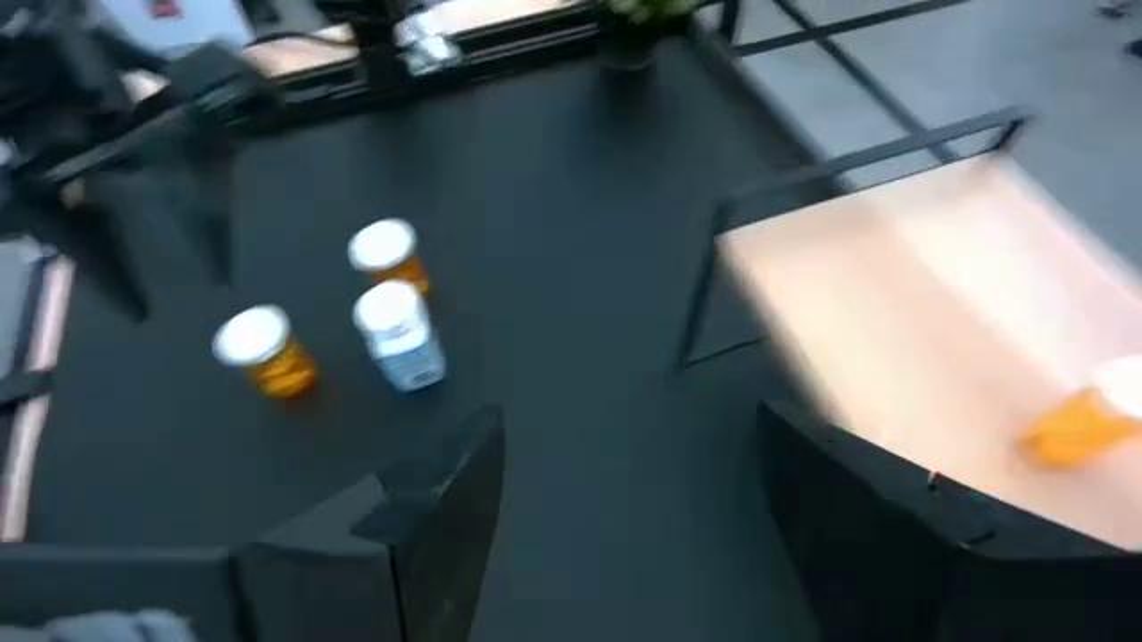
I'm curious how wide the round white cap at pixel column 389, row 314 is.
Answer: Side to side, the width of the round white cap at pixel column 389, row 314 is about 1.8 inches.
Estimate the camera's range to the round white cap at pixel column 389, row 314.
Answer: Judging by eye, the round white cap at pixel column 389, row 314 is 15.9 inches from the camera.
